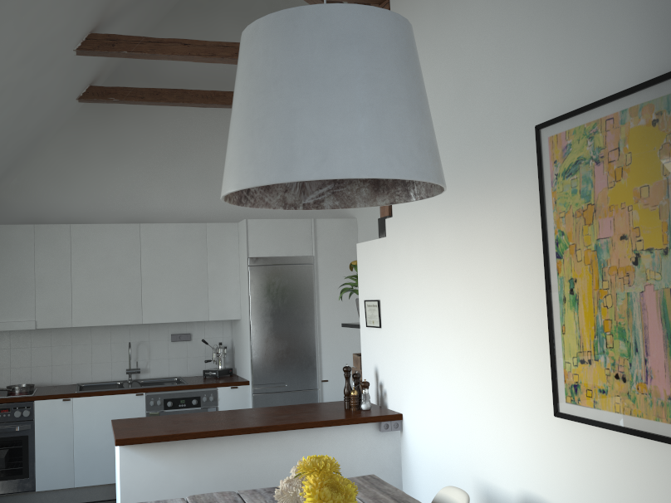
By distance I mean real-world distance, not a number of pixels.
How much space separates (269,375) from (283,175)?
478cm

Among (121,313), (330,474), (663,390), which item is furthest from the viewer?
(121,313)

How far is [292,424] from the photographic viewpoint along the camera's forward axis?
4.24 metres

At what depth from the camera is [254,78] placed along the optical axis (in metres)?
2.10

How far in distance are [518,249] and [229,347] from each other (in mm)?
4489

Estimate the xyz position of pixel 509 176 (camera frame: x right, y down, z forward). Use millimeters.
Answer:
(772, -334, 3307)

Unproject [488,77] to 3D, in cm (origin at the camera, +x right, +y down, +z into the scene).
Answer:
(71, -81, 345)

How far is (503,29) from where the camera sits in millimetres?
3327

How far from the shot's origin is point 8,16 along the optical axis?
12.2 ft

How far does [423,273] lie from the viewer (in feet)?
13.6

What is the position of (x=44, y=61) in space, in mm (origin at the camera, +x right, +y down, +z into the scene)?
(-1943, -1272, 4839)

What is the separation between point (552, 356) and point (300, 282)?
12.8 feet

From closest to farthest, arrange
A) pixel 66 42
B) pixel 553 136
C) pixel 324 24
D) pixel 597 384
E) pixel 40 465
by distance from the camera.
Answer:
pixel 324 24, pixel 597 384, pixel 553 136, pixel 66 42, pixel 40 465

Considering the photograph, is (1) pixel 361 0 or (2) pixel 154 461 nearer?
(2) pixel 154 461

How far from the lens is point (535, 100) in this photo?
122 inches

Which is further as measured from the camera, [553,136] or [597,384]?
[553,136]

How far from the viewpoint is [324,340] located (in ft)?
22.2

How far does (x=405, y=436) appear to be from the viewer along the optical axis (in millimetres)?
4431

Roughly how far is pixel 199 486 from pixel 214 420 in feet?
1.48

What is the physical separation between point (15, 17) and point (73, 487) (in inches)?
154

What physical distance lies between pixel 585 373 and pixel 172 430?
2360mm

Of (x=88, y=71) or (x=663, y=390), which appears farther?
(x=88, y=71)

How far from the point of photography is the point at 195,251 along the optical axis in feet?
22.1
